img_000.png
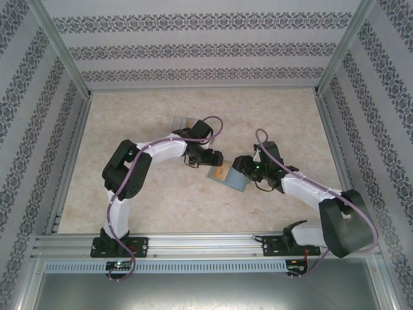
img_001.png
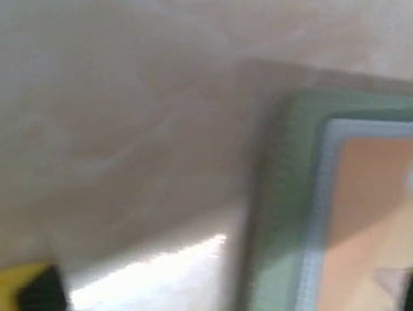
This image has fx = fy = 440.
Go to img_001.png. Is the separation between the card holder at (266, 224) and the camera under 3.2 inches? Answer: No
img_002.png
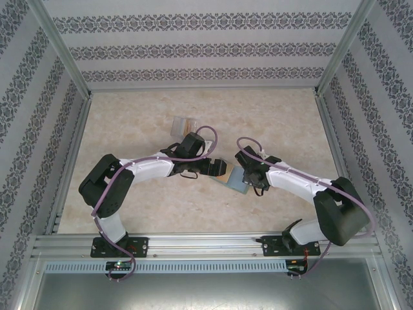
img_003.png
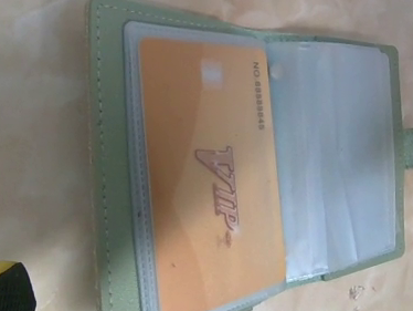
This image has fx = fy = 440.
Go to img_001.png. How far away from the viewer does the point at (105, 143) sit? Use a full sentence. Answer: As far as I can tell, the point at (105, 143) is 3.6 inches from the camera.
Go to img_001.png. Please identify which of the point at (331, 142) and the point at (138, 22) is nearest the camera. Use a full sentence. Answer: Of the point at (331, 142) and the point at (138, 22), the lower depth value goes to the point at (138, 22).
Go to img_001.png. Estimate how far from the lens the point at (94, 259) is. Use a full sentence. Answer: Measured from the camera, the point at (94, 259) is 3.9 inches away.
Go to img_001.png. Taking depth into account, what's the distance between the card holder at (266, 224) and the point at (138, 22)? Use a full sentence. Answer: The direct distance between the card holder at (266, 224) and the point at (138, 22) works out to 2.3 inches.
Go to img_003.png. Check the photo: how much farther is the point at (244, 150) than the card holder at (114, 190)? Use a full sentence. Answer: Relative to the card holder at (114, 190), the point at (244, 150) is further back by 0.9 inches.
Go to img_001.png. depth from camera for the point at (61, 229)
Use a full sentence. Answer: The photo places the point at (61, 229) at a depth of 3.7 inches.
